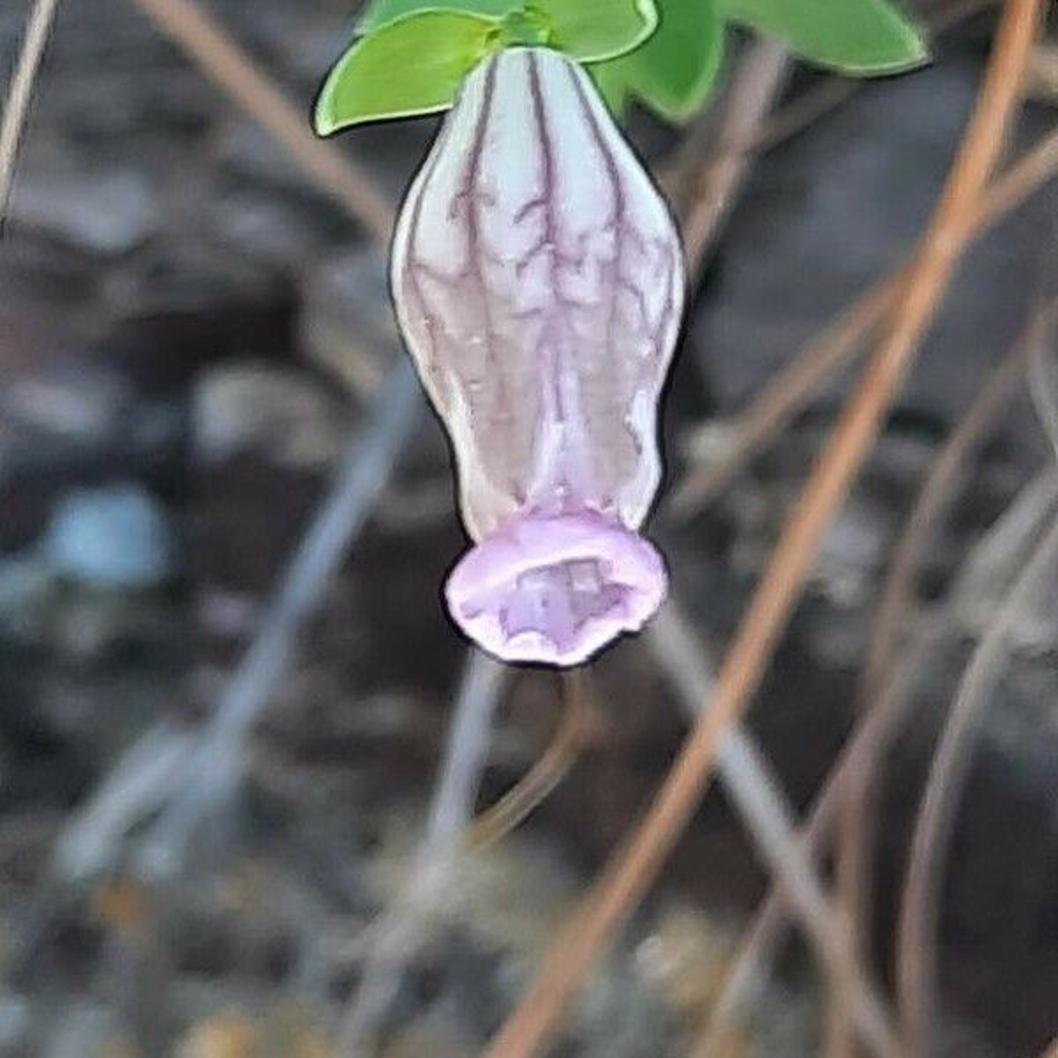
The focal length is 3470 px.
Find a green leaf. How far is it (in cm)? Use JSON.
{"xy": [402, 69], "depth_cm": 11.9}
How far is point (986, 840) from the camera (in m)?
0.172
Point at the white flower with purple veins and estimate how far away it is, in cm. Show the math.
Location: (545, 355)
Edges: (524, 48), (566, 662)
Span in pixels = √((566 − 524)² + (662 − 48)²) = 615 px
Actual span ≈ 2.0 cm
Distance = focal length × actual span ÷ span in pixels = 3470 × 2.0 ÷ 615 = 11.3 cm
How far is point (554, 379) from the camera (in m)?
0.112
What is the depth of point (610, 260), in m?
0.114
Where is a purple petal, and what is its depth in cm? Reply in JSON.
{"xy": [556, 588], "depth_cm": 11.2}
